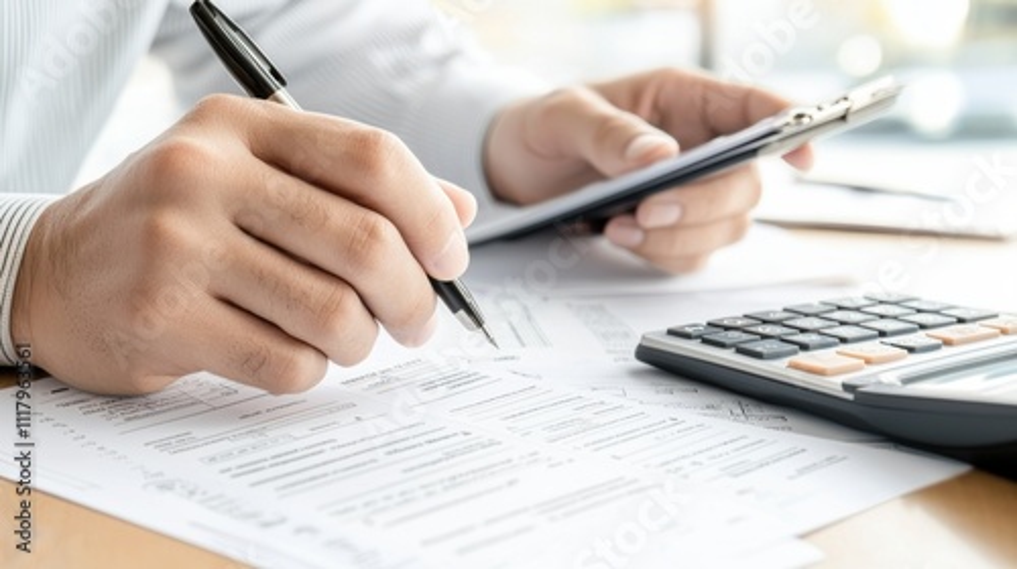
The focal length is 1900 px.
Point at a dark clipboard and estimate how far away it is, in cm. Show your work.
Pixel: (686, 167)
Endpoints: (470, 244), (898, 90)
Size in the image = sqrt((898 - 470)^2 + (244 - 90)^2) = 455 px
Actual size ≈ 21.0 cm
Depth = focal length * actual size / size in the image = 1900 * 21.0 / 455 = 87.7 cm
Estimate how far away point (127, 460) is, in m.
0.639
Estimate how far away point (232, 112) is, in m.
0.697
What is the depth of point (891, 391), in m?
0.653
